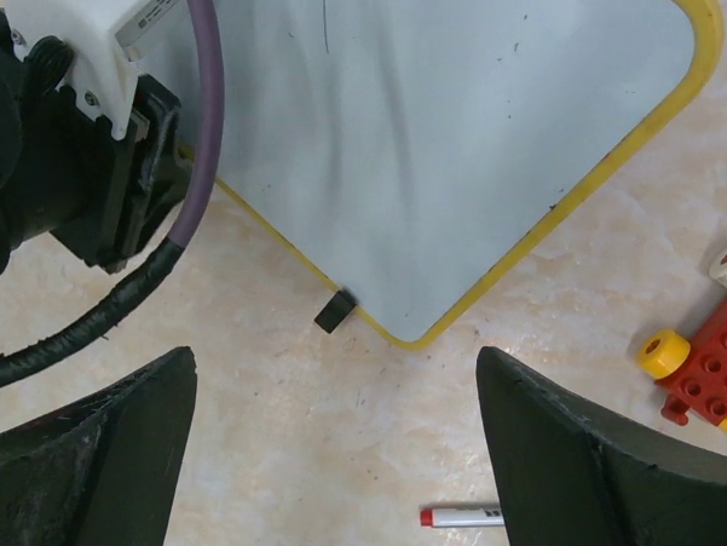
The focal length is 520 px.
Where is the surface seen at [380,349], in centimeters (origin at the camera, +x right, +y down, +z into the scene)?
(1.0, 4.7, 32.4)

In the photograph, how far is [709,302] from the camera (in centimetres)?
30.5

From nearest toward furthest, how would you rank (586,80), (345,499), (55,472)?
1. (55,472)
2. (586,80)
3. (345,499)

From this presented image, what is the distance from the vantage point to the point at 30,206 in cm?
19.8

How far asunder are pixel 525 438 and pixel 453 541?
0.244m

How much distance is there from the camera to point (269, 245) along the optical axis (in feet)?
1.097

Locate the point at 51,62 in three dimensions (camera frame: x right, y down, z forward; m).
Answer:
(-0.114, -0.077, 0.188)

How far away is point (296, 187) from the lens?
27.4cm

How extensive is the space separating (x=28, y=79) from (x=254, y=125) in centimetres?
10.3

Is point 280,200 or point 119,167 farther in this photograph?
point 280,200

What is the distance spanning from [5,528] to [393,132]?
185 millimetres

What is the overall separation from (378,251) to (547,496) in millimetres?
176

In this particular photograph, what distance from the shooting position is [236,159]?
29.1cm

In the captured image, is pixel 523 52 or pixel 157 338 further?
pixel 157 338

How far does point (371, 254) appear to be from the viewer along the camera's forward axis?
26.6 centimetres

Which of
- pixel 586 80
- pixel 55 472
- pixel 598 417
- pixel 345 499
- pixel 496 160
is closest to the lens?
pixel 55 472

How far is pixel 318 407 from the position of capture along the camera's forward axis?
1.075 ft

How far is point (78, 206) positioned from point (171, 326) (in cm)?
13.5

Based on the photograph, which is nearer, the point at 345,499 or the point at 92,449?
the point at 92,449

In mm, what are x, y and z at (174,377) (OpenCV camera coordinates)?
(-45, 25, 122)

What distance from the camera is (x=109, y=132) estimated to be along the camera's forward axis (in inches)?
8.02

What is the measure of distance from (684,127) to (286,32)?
0.239 meters

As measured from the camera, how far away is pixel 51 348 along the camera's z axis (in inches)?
6.82
